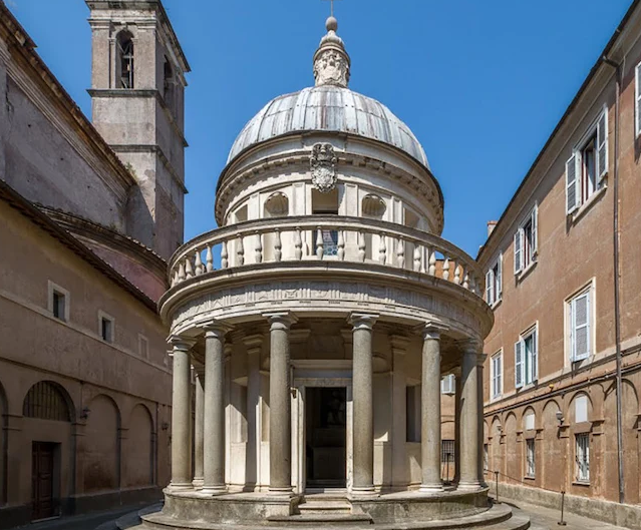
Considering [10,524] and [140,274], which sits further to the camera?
[140,274]

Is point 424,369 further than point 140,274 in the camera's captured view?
No

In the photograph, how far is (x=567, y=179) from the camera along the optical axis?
21.6m

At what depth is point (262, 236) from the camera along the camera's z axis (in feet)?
52.3

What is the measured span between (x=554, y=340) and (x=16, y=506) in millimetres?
17338

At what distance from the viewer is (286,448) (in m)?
13.9

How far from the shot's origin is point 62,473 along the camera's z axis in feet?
65.0

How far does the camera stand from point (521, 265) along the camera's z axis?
90.4 ft

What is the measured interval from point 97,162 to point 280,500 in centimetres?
2408

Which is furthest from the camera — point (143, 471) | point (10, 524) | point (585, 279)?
point (143, 471)

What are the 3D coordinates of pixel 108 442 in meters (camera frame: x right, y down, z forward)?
(-7.34, 6.16, 22.95)

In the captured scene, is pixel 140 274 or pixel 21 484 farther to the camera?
pixel 140 274

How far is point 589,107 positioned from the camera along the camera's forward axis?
65.7 ft

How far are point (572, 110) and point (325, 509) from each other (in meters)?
14.6

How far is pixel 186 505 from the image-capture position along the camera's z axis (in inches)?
565

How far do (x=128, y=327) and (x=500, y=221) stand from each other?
17.6 meters

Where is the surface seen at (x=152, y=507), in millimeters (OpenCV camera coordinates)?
(-4414, 6397, 17459)

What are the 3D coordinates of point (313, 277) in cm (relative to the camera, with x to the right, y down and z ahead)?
(-15, 26, 1429)

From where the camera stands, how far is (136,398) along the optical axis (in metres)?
25.3

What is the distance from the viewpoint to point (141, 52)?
1567 inches

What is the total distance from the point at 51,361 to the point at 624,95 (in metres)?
17.6

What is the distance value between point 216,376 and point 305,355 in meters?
2.72

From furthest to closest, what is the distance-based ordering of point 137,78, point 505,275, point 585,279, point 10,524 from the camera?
point 137,78 > point 505,275 > point 585,279 > point 10,524
